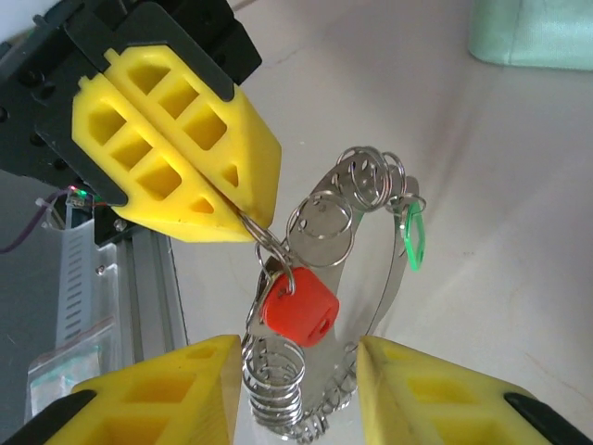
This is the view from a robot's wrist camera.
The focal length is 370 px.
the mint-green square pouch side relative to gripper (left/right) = Right.
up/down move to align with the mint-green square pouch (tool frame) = Up 8 centimeters.
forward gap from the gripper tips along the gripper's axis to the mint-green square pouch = 29 centimeters.
